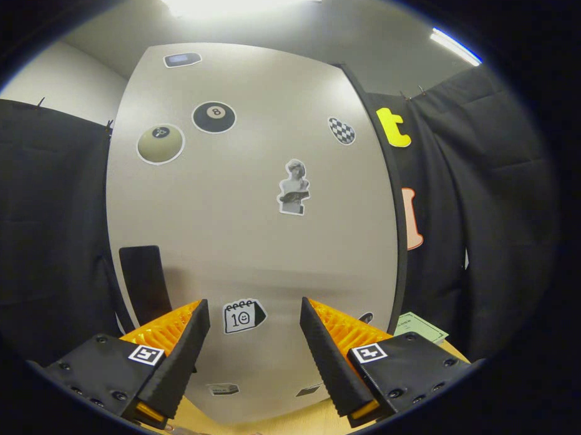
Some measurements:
1. Looking at this photo, what's the depth of the spot at pixel column 251, row 255? In centimetres, please. Roughly is fine. Just the number.
17
2. Could you figure out which of the spot at pixel column 151, row 208 and the cabinet door near column 252, row 227 is farther away?
cabinet door near column 252, row 227
3. How far off is the spot at pixel column 242, row 265 from whoever took this picture? In centimetres, please. Roughly is fine. Just the number.
17
